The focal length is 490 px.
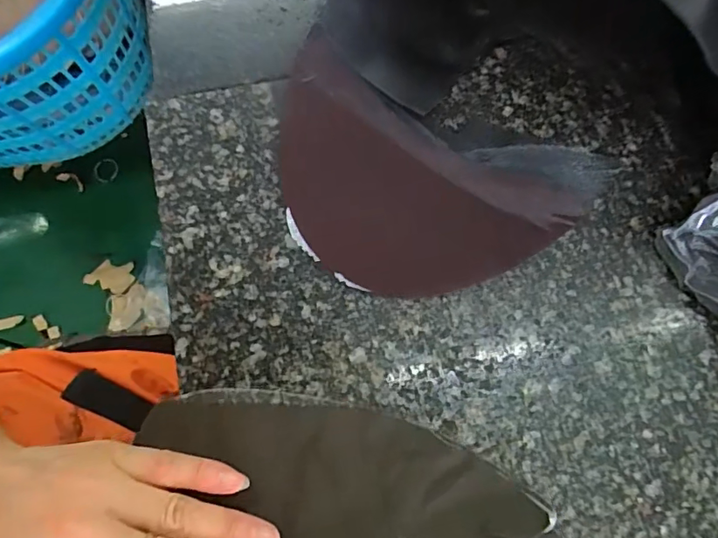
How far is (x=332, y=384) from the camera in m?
0.249

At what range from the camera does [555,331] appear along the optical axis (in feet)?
0.835

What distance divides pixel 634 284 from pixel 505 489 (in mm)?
126

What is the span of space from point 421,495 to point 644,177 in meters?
0.206

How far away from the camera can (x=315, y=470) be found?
0.760ft

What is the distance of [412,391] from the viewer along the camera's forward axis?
9.78 inches

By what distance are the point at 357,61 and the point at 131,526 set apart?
0.253 metres

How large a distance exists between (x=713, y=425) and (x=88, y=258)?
1129 millimetres

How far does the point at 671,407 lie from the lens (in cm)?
24.7

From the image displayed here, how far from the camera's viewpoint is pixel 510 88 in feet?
0.919

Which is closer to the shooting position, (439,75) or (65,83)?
(439,75)

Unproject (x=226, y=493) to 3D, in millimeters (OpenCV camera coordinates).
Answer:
(-61, 103, 226)

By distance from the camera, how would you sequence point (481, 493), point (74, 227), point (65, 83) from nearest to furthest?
point (481, 493), point (65, 83), point (74, 227)

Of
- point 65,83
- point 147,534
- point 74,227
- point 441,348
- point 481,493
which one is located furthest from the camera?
point 74,227

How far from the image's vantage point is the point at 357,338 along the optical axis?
25.4 cm

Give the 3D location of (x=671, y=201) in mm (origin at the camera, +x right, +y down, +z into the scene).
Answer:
(171, -37, 267)

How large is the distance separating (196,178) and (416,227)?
12.4 cm

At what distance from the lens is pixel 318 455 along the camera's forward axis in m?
0.233

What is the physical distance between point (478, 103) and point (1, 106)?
0.600 m

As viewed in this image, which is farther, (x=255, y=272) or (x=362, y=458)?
(x=255, y=272)

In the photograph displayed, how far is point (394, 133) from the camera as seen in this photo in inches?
10.79

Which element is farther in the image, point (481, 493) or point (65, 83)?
point (65, 83)

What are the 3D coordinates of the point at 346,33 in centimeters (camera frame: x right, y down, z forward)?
(-0.7, -13.2, 27.3)
